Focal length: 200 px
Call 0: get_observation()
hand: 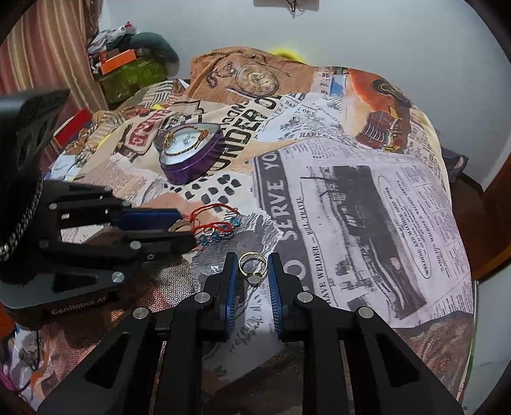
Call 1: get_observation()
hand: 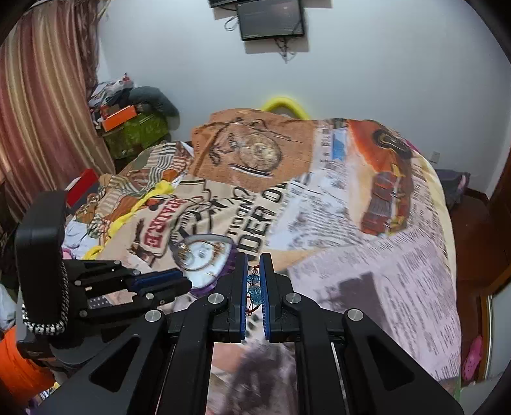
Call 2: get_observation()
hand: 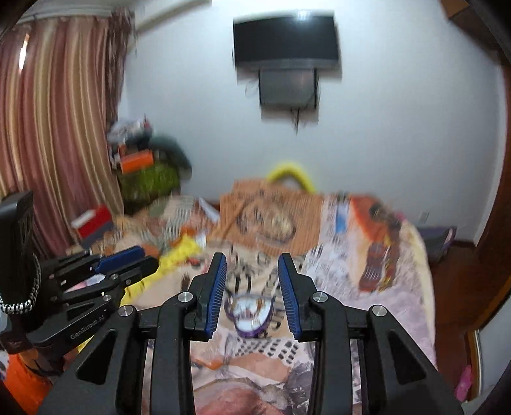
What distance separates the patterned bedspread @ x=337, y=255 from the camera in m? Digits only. 0.511
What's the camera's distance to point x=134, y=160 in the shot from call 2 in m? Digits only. 1.312
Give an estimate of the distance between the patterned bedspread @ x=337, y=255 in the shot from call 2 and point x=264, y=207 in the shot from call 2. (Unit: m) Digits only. 0.315
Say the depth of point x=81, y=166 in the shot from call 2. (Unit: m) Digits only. 1.226
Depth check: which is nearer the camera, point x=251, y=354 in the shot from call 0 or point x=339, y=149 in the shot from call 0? point x=251, y=354 in the shot from call 0
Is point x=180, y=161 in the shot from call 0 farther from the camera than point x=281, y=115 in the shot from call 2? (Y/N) N
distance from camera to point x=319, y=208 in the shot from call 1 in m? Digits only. 0.358
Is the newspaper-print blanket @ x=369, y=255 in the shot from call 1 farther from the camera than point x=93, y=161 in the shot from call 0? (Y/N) N
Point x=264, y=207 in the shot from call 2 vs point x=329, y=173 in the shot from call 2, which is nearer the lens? point x=264, y=207 in the shot from call 2
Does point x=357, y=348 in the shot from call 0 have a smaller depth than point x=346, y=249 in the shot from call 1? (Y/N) Y
